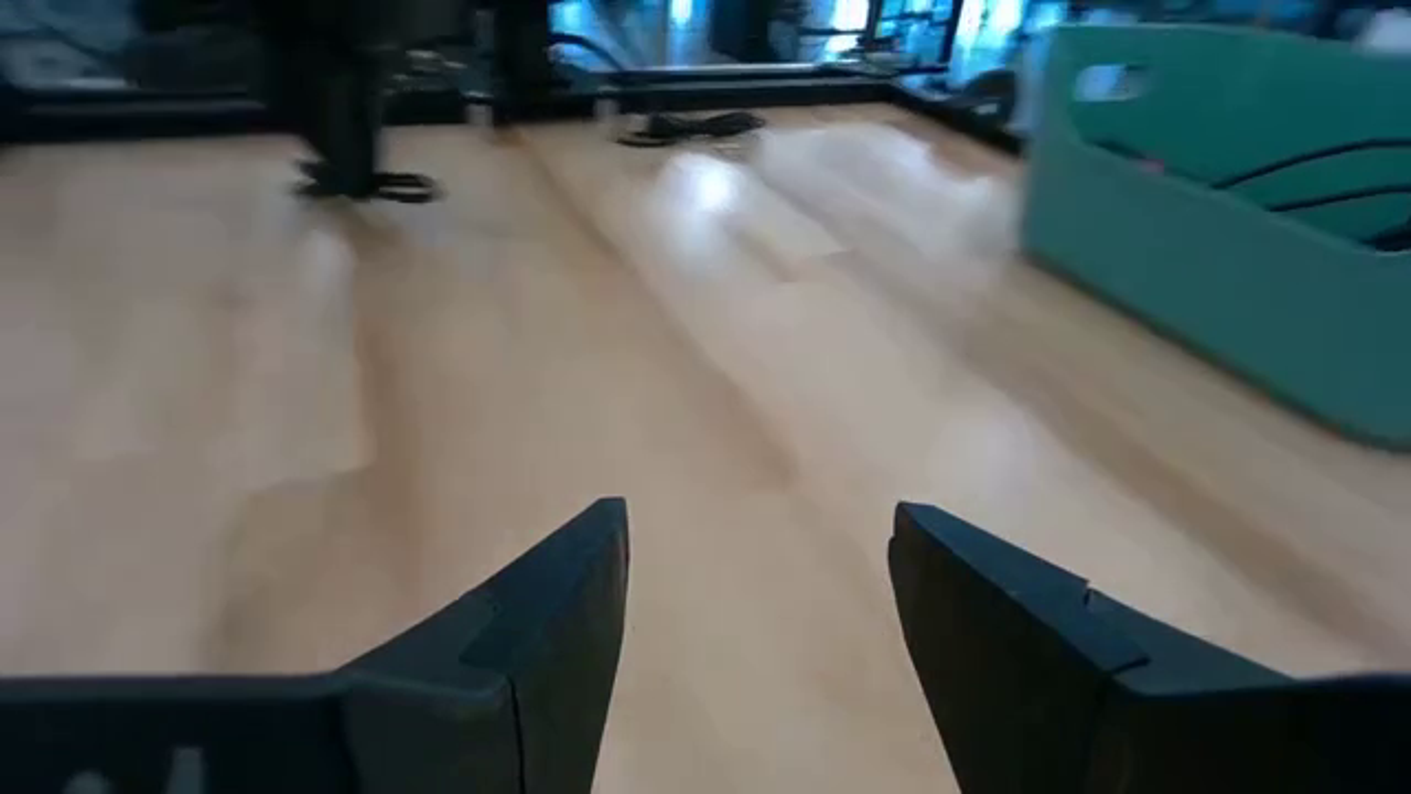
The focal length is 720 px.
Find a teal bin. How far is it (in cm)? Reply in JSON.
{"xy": [1257, 283], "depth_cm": 31.0}
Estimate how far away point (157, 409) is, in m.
0.266
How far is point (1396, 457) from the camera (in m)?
0.299
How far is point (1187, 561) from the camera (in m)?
0.241
